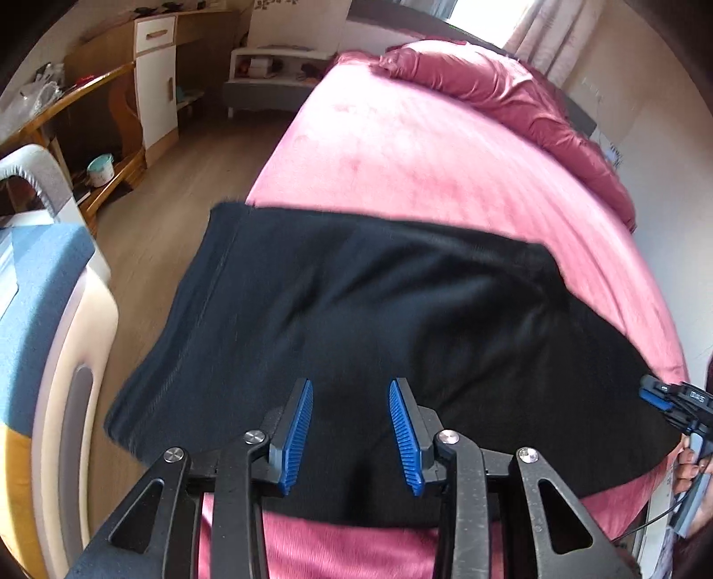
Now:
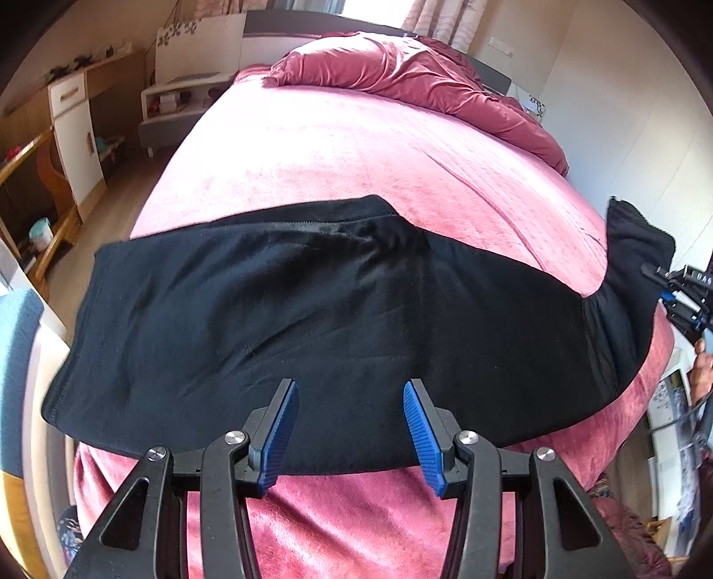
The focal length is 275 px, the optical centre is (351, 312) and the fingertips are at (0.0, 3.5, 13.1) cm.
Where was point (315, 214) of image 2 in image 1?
[500, 249]
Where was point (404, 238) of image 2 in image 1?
[560, 293]
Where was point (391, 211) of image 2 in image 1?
[553, 264]
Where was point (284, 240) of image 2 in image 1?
[481, 271]
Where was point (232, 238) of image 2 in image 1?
[428, 252]
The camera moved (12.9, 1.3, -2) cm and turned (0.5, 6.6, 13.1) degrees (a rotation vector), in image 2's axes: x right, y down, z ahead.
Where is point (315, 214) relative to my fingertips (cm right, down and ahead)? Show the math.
Match in image 1: (500, 249)
Lens distortion: too large to triangulate
Depth ≈ 26.0 cm
Right of the camera ≈ -3.6 cm
Down from the camera ≈ -9.8 cm
Offset = (right, down, depth) - fingertips = (-3.6, -9.8, 26.0) - (0.0, 3.5, 13.1) = (-3.6, -13.3, 12.9) cm
Would the fingertips close on that exact spot? no
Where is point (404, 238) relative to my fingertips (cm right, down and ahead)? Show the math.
Match in image 1: (560, 293)
Lens distortion: too large to triangulate
Depth ≈ 27.0 cm
Right of the camera ≈ 5.4 cm
Down from the camera ≈ -7.6 cm
Offset = (right, down, depth) - fingertips = (5.4, -7.6, 27.0) - (0.0, 3.5, 13.1) = (5.4, -11.1, 13.9) cm
Would the fingertips close on that exact spot? no
